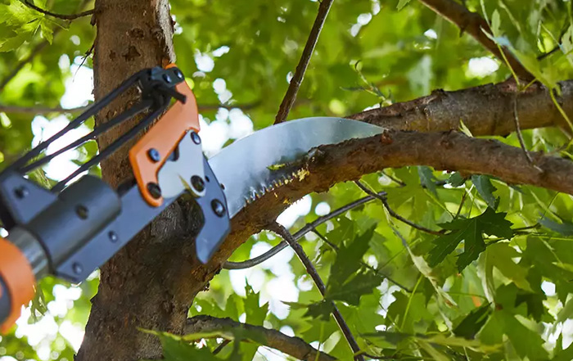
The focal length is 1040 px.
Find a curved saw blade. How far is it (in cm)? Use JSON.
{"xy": [274, 151], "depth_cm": 99.5}
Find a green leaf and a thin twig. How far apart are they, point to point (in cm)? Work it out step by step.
Green leaf: at (469, 236), depth ≈ 102.5 cm
Thin twig: at (296, 235), depth ≈ 111.0 cm
Difference in the image plane ≈ 17.0 cm
Depth difference = 111.0 - 102.5 = 8.5 cm
Straight-line distance = √(difference in the image plane² + depth difference²) = √(17.0² + 8.5²) = 19.0 cm
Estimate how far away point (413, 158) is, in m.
0.931
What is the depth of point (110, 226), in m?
0.815
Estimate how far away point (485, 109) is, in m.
1.184
